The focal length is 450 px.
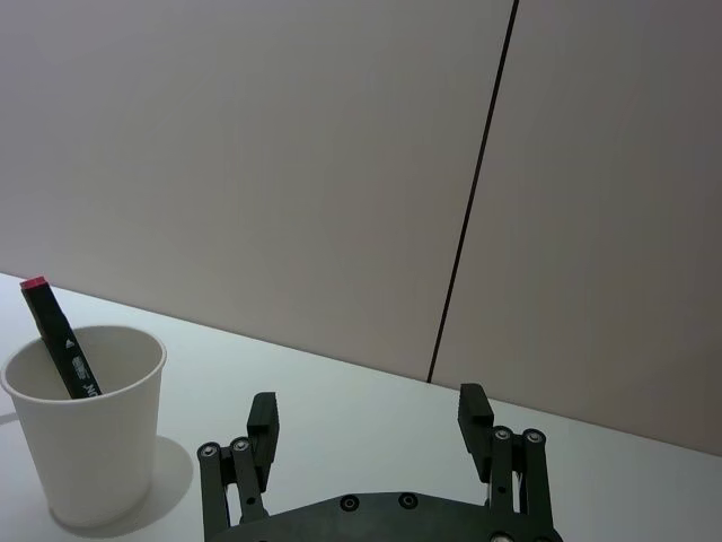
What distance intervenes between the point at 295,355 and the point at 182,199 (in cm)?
21.7

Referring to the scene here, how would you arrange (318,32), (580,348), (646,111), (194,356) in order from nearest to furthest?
(646,111) → (318,32) → (580,348) → (194,356)

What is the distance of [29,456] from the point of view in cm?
33.3

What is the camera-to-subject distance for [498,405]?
473mm

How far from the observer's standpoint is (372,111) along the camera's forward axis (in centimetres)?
41.5

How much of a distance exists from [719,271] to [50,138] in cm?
70.2

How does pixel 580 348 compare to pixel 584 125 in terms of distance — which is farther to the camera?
pixel 580 348

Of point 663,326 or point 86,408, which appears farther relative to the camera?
point 663,326

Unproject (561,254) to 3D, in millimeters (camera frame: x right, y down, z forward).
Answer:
(192, -16, 419)

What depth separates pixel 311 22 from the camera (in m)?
0.400

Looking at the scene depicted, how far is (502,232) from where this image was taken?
0.425 metres

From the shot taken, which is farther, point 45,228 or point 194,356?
point 45,228

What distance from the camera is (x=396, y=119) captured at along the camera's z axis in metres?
0.412

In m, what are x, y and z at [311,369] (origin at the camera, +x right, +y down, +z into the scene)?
(-0.051, 0.108, 0.488)

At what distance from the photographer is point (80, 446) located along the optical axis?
25.4 centimetres

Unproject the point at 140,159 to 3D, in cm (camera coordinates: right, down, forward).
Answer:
(-24.3, -12.4, 49.2)

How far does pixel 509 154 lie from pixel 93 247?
498mm

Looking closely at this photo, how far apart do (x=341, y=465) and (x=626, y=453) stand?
0.282 meters

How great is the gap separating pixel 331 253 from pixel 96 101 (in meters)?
0.305

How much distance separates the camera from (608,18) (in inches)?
13.55

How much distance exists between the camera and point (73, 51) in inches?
18.28

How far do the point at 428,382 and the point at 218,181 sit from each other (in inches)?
12.64

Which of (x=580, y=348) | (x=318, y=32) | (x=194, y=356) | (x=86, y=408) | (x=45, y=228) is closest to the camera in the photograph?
(x=86, y=408)
